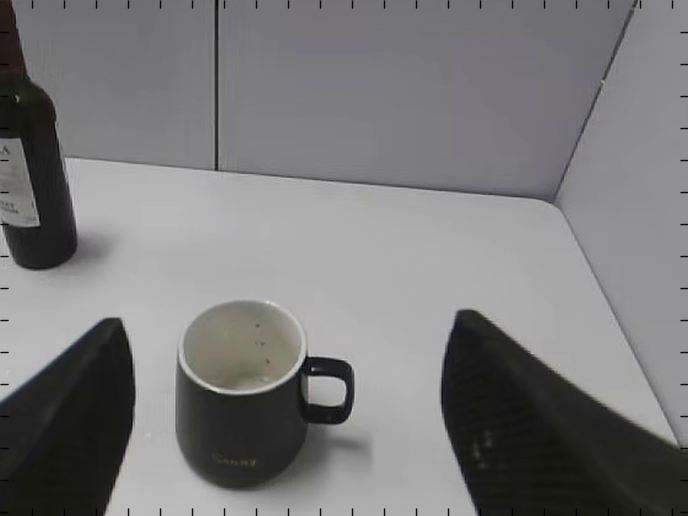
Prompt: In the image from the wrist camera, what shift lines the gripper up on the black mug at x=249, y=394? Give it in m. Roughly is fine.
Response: 0.02 m left / 0.15 m down.

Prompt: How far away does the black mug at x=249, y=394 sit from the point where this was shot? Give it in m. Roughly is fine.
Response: 0.34 m.

